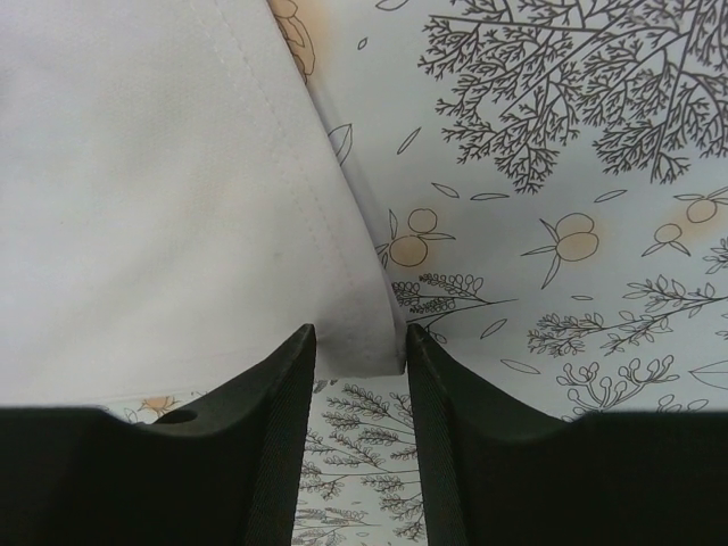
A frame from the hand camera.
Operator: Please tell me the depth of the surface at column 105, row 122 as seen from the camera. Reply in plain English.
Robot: It's about 13.0 centimeters away.
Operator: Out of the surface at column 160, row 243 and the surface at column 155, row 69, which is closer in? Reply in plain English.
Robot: The surface at column 155, row 69, it seems.
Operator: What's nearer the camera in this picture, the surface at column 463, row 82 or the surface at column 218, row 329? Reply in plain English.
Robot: The surface at column 463, row 82 is nearer.
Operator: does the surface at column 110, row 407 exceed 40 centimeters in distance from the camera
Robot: nope
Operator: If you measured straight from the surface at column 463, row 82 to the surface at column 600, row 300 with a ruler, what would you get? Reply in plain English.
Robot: They're about 7.5 centimeters apart.
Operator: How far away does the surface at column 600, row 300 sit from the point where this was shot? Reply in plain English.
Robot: 13.2 centimeters or so.
